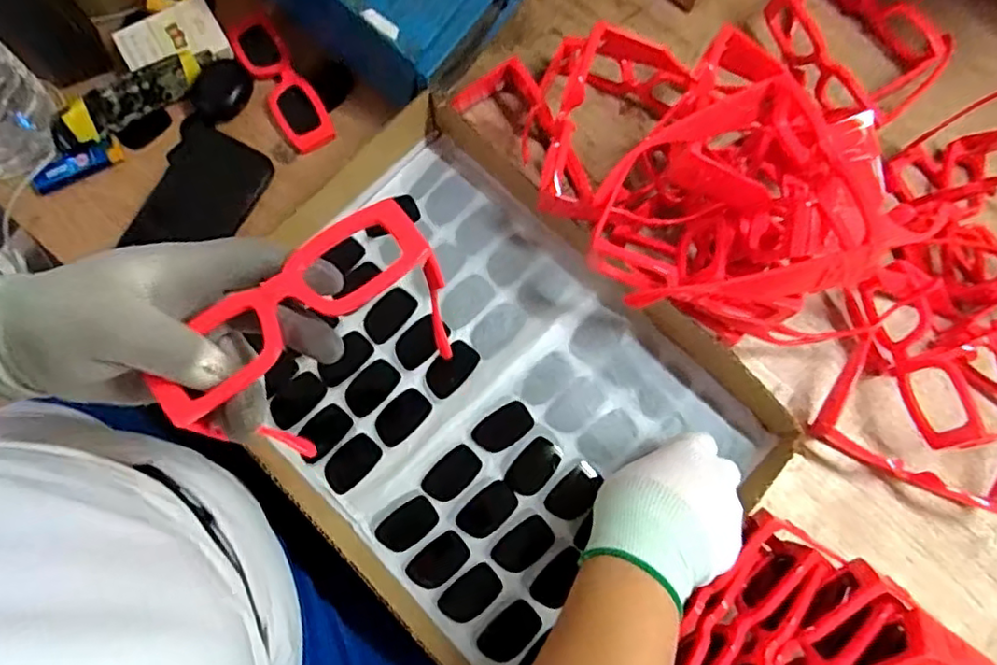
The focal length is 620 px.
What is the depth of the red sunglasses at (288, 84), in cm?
56.7
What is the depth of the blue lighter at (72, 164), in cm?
55.7
